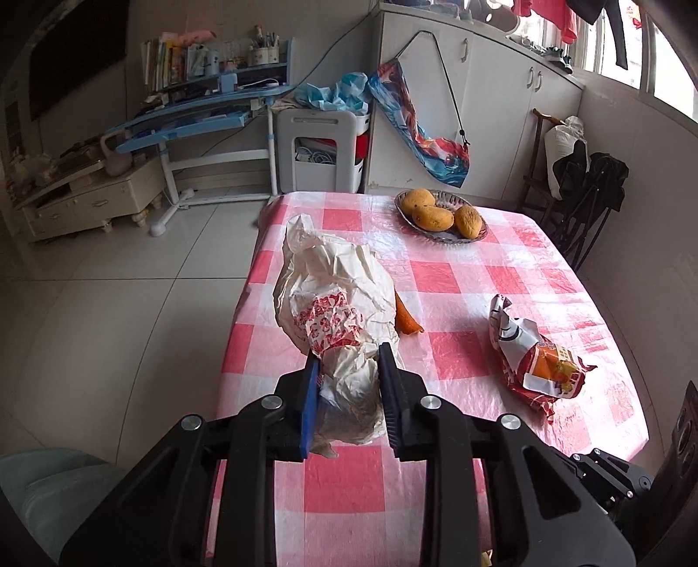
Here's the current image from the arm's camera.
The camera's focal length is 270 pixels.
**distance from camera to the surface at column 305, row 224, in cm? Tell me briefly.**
14.3 centimeters from the camera.

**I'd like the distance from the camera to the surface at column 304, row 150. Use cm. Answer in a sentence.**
Its depth is about 108.7 centimeters.

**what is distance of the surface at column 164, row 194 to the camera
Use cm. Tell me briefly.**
About 120.8 centimeters from the camera.

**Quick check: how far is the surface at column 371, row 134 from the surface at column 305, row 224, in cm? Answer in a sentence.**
It's about 111.0 centimeters.

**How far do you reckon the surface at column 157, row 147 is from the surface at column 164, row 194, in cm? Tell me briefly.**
roughly 30.6 centimeters

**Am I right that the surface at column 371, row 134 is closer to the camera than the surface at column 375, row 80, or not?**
No

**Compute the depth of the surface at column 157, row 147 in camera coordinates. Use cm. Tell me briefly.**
97.5 centimeters.

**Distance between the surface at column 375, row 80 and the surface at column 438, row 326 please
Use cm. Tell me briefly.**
About 104.0 centimeters apart.

